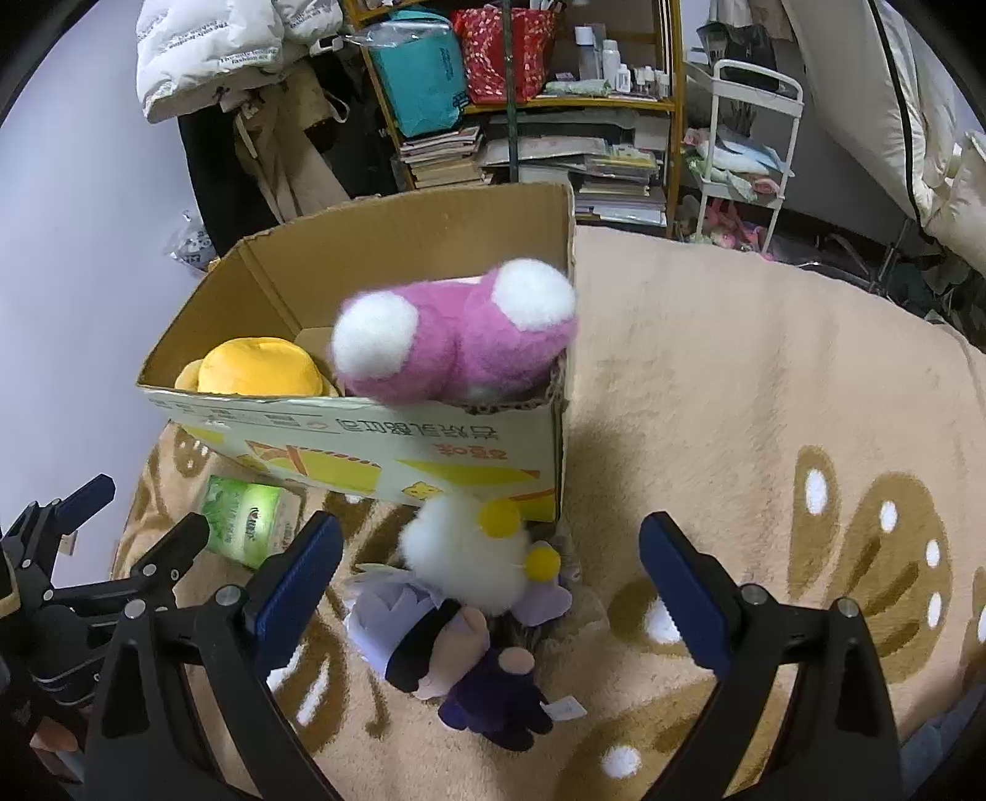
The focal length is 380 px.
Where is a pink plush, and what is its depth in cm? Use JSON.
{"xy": [429, 340], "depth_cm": 8.6}
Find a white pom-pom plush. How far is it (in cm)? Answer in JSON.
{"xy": [374, 332], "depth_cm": 8.2}
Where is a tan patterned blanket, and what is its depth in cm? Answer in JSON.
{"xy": [802, 424], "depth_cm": 19.1}
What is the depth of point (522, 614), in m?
0.15
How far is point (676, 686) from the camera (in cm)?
13.7
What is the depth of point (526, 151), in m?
0.77
